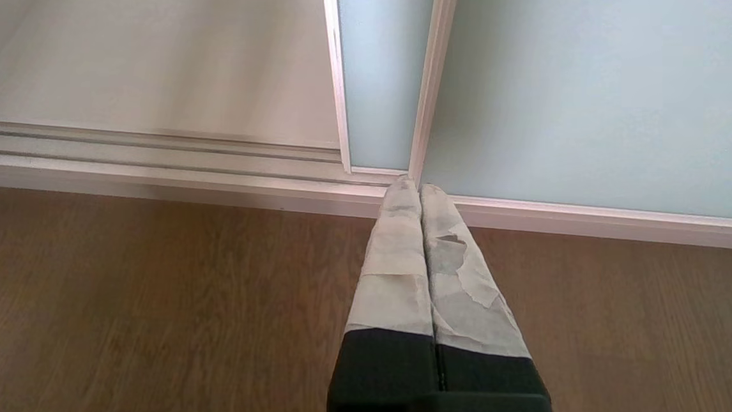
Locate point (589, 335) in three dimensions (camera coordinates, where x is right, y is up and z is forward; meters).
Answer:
(0.401, -0.232, 0.718)

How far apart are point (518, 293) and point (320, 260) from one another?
0.368 m

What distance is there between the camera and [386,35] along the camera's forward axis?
0.473 m

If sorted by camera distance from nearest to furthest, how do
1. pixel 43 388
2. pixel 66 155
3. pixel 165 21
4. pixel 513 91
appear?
pixel 513 91 → pixel 43 388 → pixel 66 155 → pixel 165 21

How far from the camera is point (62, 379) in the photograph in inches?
26.47

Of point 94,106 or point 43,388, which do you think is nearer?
point 43,388

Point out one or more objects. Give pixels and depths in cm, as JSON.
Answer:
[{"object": "door", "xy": [606, 81], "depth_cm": 45.4}, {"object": "wood floor", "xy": [160, 304], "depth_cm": 73.0}]

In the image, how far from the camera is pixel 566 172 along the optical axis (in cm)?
62.2

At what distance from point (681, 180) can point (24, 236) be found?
44.84 inches

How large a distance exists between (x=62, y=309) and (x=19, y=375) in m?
0.111

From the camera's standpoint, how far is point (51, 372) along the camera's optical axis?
0.678 m

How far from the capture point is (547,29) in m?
0.403

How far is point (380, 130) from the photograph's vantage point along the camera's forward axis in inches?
25.10

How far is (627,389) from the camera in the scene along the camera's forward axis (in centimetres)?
67.9

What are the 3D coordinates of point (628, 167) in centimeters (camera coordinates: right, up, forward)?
(38.8, 5.7, 59.6)

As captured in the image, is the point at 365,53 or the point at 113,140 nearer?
the point at 365,53

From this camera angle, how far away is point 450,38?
42.4 cm

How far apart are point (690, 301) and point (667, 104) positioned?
1.580 feet
